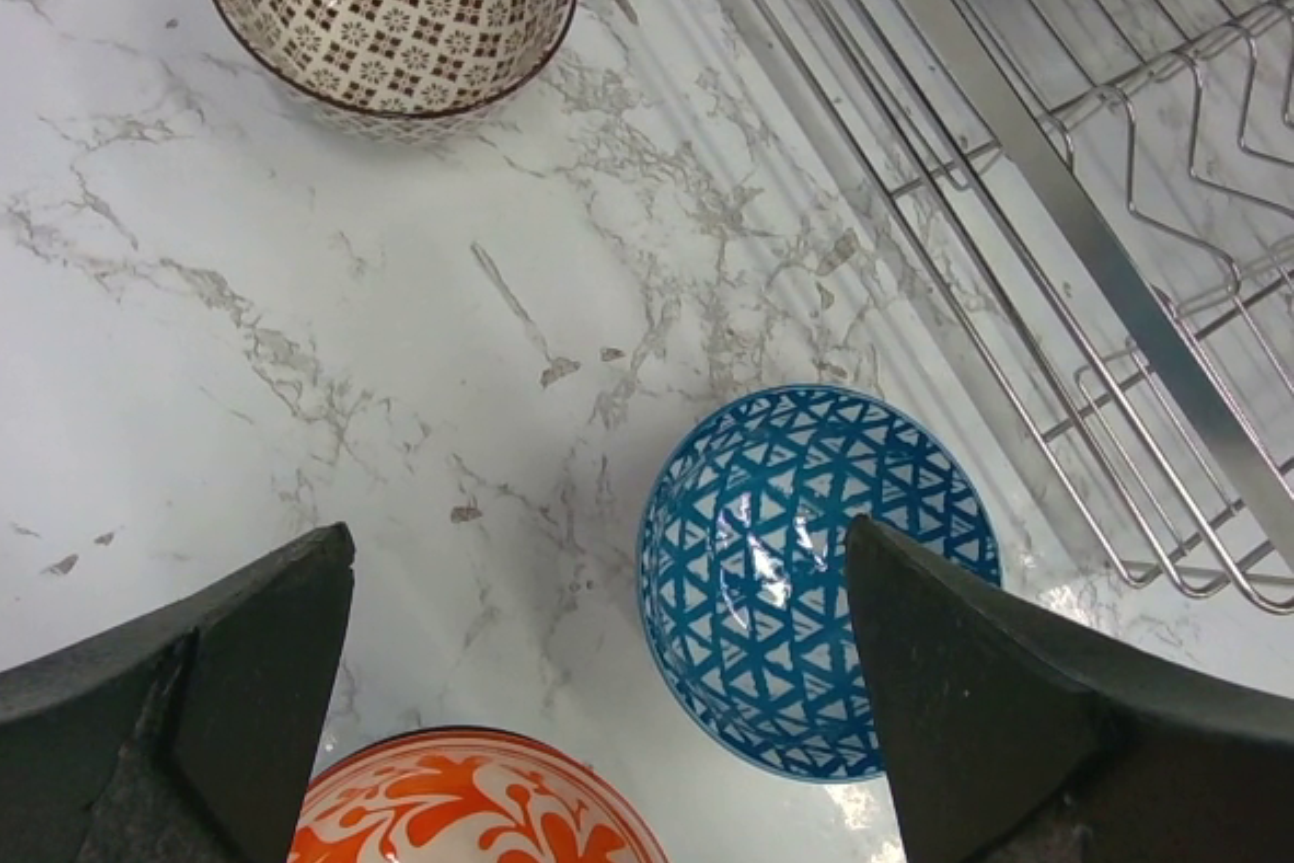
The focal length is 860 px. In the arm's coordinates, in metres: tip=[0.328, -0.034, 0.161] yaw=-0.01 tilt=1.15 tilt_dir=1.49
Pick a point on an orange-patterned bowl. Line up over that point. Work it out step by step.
Orange-patterned bowl: pixel (454, 844)
Spot straight below the gripper: (534, 605)
Error right in the picture ≈ -0.024 m
Error up in the picture ≈ -0.069 m
Picture right, in the arm's axes = (cos(yaw), sin(yaw)) = (cos(-0.01), sin(-0.01)) = (1.000, -0.010)
Picture up, in the arm's axes = (-sin(yaw), cos(yaw)) = (0.010, 1.000)
Move = error right * picture right + error up * picture up = -0.024 * (1.000, -0.010) + (-0.069) * (0.010, 1.000) = (-0.025, -0.069) m
Target = tip + move = (0.328, -0.034) + (-0.025, -0.069) = (0.303, -0.103) m
Distance to move = sqrt((-0.025)^2 + (-0.069)^2) = 0.073 m
Lined up to begin with (within 0.02 m)? 0.073 >= 0.02, so no
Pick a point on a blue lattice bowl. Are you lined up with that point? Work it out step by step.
Blue lattice bowl: pixel (756, 500)
Spot straight below the gripper: (534, 605)
Error right in the picture ≈ 0.077 m
Error up in the picture ≈ 0.036 m
Picture right, in the arm's axes = (cos(yaw), sin(yaw)) = (cos(-0.01), sin(-0.01)) = (1.000, -0.010)
Picture up, in the arm's axes = (-sin(yaw), cos(yaw)) = (0.010, 1.000)
Move = error right * picture right + error up * picture up = 0.077 * (1.000, -0.010) + 0.036 * (0.010, 1.000) = (0.077, 0.035) m
Target = tip + move = (0.328, -0.034) + (0.077, 0.035) = (0.405, 0.001) m
Distance to move = sqrt(0.077^2 + 0.035^2) = 0.085 m
Lined up (within 0.02 m)? 0.085 >= 0.02, so no
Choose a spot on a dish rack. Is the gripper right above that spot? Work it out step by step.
Dish rack: pixel (940, 44)
Spot straight below the gripper: (534, 605)
Error right in the picture ≈ 0.109 m
Error up in the picture ≈ 0.155 m
Picture right, in the arm's axes = (cos(yaw), sin(yaw)) = (cos(-0.01), sin(-0.01)) = (1.000, -0.010)
Picture up, in the arm's axes = (-sin(yaw), cos(yaw)) = (0.010, 1.000)
Move = error right * picture right + error up * picture up = 0.109 * (1.000, -0.010) + 0.155 * (0.010, 1.000) = (0.111, 0.154) m
Target = tip + move = (0.328, -0.034) + (0.111, 0.154) = (0.439, 0.120) m
Distance to move = sqrt(0.111^2 + 0.154^2) = 0.190 m
Lined up (within 0.02 m)? 0.190 >= 0.02, so no
